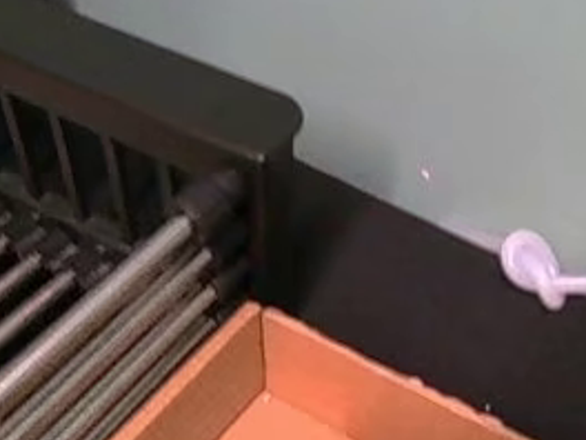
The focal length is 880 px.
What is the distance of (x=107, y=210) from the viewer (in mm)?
331

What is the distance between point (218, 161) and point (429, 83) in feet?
0.363

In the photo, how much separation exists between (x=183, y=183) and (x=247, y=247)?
3.2 cm

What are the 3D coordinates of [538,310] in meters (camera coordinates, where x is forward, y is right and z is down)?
(0.322, 0.093, 0.034)

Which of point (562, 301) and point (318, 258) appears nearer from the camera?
point (562, 301)

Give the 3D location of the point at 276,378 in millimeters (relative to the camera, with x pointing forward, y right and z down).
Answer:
(285, -5, 52)

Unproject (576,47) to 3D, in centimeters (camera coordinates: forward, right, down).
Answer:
(28.4, 9.3, -5.6)

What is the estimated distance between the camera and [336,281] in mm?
337

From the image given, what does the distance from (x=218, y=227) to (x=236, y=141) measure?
2.5cm

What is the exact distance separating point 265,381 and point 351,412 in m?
0.034

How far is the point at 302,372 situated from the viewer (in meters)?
0.274

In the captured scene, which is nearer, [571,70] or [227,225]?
[227,225]

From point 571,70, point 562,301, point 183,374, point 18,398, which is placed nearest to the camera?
point 18,398

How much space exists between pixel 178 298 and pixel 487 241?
14.6 cm

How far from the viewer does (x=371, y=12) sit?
1.093ft

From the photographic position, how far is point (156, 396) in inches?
9.62

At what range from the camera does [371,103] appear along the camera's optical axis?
35.9 centimetres

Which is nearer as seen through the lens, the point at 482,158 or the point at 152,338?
the point at 152,338

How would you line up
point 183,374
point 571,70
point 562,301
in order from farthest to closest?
point 562,301 → point 571,70 → point 183,374

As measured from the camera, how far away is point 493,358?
30.5 cm

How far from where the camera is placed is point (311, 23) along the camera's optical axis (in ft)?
1.169

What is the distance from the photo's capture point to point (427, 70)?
33.0cm

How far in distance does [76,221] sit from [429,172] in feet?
0.454
